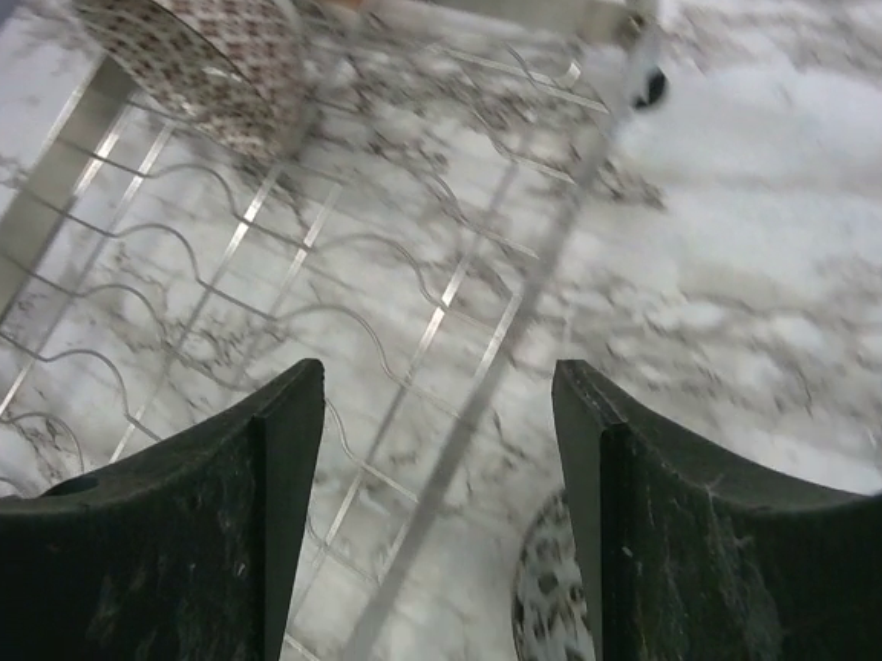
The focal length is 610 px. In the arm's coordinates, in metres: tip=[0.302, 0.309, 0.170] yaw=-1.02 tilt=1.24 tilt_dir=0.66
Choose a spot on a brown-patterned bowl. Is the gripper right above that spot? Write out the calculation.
Brown-patterned bowl: at (196, 22)
Spot straight below the gripper: (540, 437)
Offset right in the image ≈ -0.110 m
Offset up in the image ≈ 0.155 m
Image right, in the arm's axes = (cos(yaw), sin(yaw)) = (cos(-1.02), sin(-1.02)) = (0.523, -0.852)
Image up, in the arm's axes = (-sin(yaw), cos(yaw)) = (0.852, 0.523)
Move = offset right × image right + offset up × image up = -0.110 × (0.523, -0.852) + 0.155 × (0.852, 0.523) = (0.075, 0.175) m
Goal = tip + move = (0.302, 0.309) + (0.075, 0.175) = (0.377, 0.484) m
Distance to move = √(0.075² + 0.175²) = 0.190 m
Lined up (within 0.02 m)? 0.190 ≥ 0.02, so no
